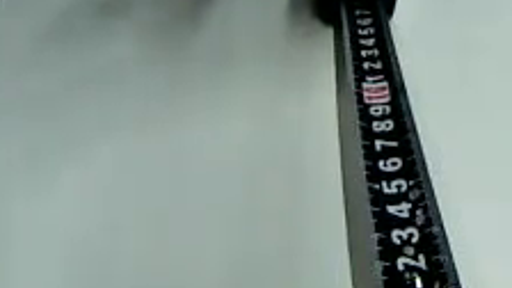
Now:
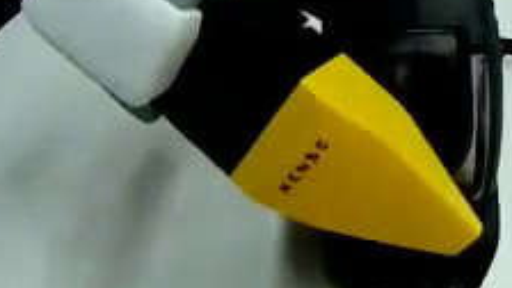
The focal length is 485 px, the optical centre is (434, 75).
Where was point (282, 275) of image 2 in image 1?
[284, 20]
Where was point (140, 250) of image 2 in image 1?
[199, 20]
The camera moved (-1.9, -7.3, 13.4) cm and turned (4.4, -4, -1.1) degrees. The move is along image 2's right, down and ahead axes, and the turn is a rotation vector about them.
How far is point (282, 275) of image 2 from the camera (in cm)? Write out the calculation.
Same point in image 1: (284, 20)
Lens distortion: too large to triangulate
Depth ≈ 13.5 cm
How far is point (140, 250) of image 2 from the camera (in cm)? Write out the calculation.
Same point in image 1: (199, 20)
Lens distortion: too large to triangulate
Depth ≈ 13.4 cm
